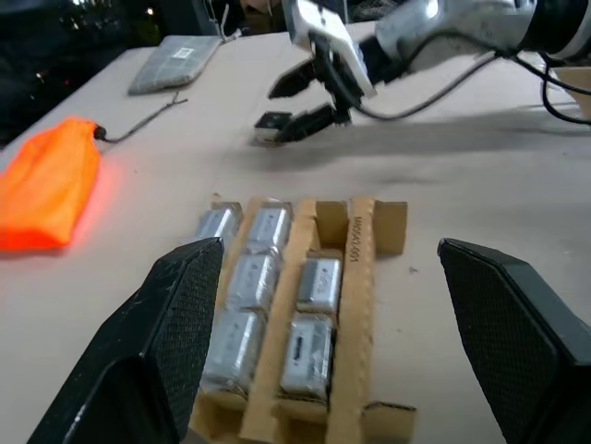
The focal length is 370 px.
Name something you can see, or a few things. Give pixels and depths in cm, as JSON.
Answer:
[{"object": "tray", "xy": [366, 250], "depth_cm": 25.0}]

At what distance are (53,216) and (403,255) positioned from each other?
34.4 cm

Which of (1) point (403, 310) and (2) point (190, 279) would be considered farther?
(1) point (403, 310)

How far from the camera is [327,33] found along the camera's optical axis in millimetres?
310

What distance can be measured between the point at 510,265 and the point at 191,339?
0.221ft

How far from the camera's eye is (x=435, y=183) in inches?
13.34

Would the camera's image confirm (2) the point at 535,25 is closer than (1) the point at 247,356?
No

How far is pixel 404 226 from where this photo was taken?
10.63 inches

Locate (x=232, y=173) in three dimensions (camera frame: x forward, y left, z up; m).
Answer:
(0.412, 0.072, 0.059)

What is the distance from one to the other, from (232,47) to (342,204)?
1.873 ft

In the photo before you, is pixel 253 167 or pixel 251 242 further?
pixel 253 167

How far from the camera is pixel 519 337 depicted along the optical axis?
0.068 metres

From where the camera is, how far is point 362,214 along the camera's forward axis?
273 mm

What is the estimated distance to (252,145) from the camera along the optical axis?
0.445 meters

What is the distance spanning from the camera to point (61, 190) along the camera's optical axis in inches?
15.31

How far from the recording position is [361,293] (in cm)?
22.7

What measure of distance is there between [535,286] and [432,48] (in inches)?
12.63

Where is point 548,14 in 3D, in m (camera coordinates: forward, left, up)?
(0.290, -0.201, 0.170)
